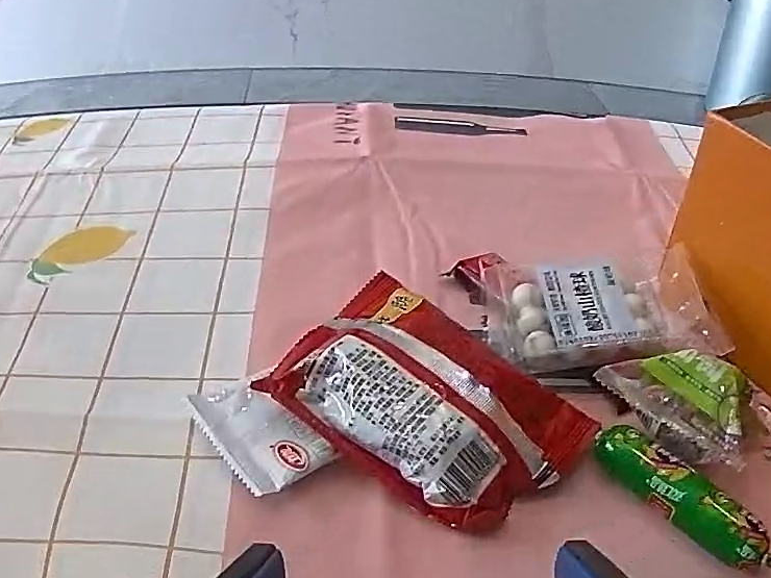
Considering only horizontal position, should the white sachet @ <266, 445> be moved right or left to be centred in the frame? Right.
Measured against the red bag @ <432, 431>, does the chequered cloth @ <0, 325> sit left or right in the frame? Left.
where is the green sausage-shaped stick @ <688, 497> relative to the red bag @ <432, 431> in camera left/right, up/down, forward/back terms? Right: 10.1 cm, then down: 2.7 cm, then back: 0.2 cm.
